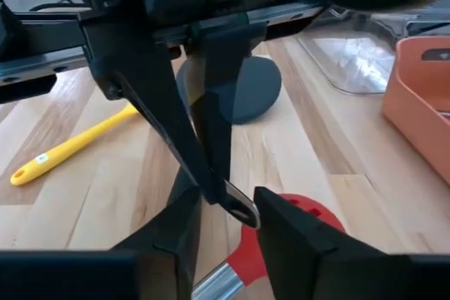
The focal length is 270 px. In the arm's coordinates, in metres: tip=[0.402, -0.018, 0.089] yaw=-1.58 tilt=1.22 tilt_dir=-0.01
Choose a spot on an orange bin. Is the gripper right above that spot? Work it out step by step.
Orange bin: pixel (427, 91)
Spot straight below the gripper: (222, 271)
Gap right in the image ≈ 0.267 m
Gap up in the image ≈ 0.232 m
Image right, in the arm's axes = (cos(yaw), sin(yaw)) = (cos(-1.58), sin(-1.58)) = (-0.009, -1.000)
Image up, in the arm's axes = (-sin(yaw), cos(yaw)) = (1.000, -0.009)
Move = gap right × image right + gap up × image up = 0.267 × (-0.009, -1.000) + 0.232 × (1.000, -0.009) = (0.230, -0.269) m
Target = tip + move = (0.402, -0.018) + (0.230, -0.269) = (0.632, -0.287) m
Length of the move = √(0.230² + (-0.269)²) = 0.354 m
Lined up (within 0.02 m)? 0.354 ≥ 0.02, so no
